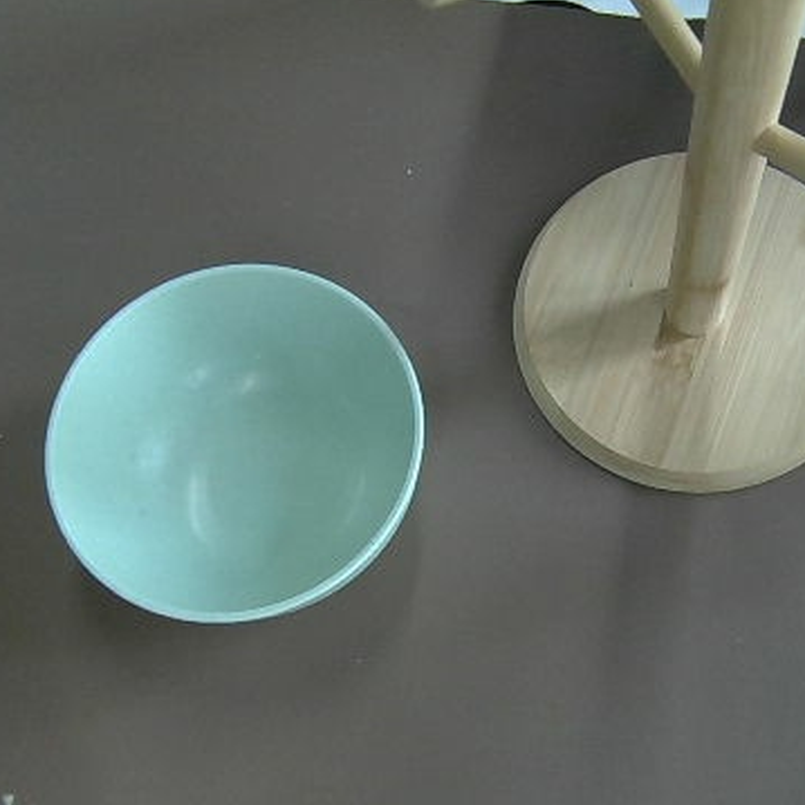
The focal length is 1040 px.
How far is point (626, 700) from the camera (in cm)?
39.3
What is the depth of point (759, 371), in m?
0.41
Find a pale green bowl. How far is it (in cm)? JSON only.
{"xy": [236, 442], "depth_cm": 41.3}
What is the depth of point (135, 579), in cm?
36.3
